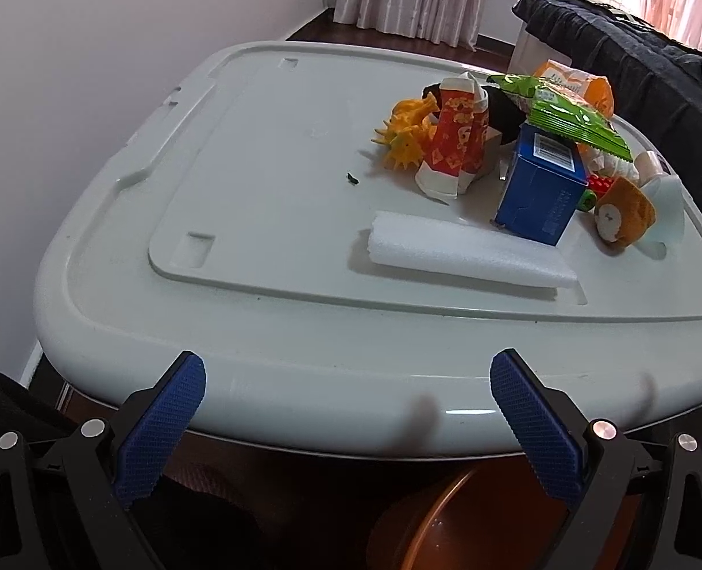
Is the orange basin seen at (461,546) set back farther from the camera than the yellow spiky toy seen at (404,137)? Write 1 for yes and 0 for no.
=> 1
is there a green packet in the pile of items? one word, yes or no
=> Yes
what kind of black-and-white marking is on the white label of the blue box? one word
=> Barcode
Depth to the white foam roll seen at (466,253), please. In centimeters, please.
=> The camera is separated from the white foam roll seen at (466,253) by 17.7 cm.
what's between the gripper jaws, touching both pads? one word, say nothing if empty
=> Nothing
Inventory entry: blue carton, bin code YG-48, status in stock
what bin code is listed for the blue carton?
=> The blue carton's bin code is YG-48.
